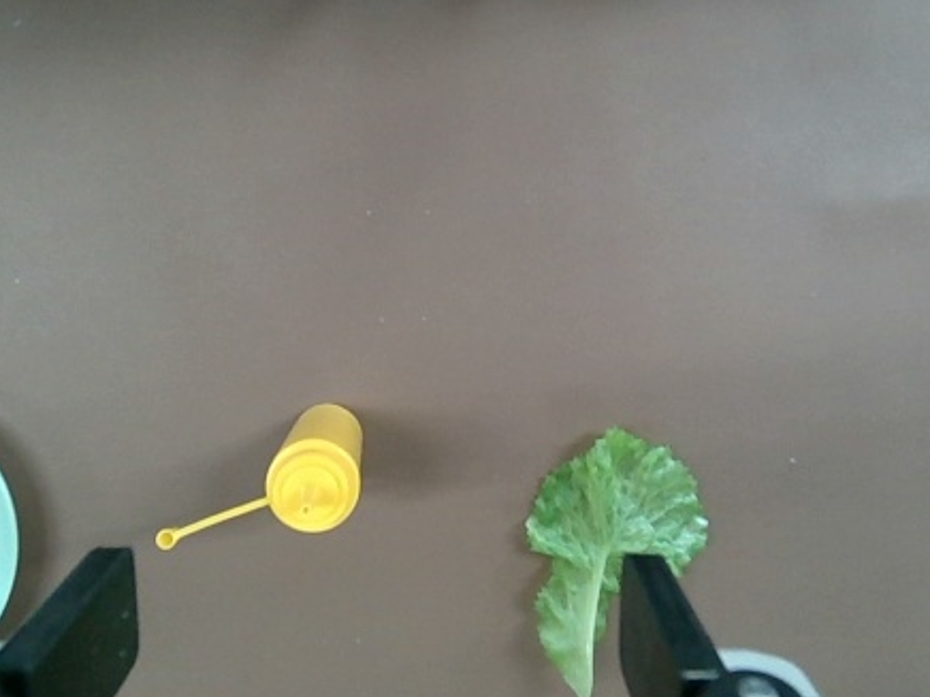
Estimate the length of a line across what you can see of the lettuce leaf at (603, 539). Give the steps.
True size ≈ 14.8 cm
Edge pixels: (537, 627), (670, 452)
Apparent size = √((670 − 537)² + (627 − 452)²) = 220 px
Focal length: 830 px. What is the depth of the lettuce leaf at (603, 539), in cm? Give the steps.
Distance from the camera = focal length × true size / apparent size = 830 × 14.8 / 220 = 55.8 cm
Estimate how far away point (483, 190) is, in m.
0.571
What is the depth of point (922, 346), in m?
0.589
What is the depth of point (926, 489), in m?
0.587
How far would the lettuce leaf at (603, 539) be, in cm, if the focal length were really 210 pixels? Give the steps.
Distance from the camera = focal length × true size / apparent size = 210 × 14.8 / 220 = 14.1 cm
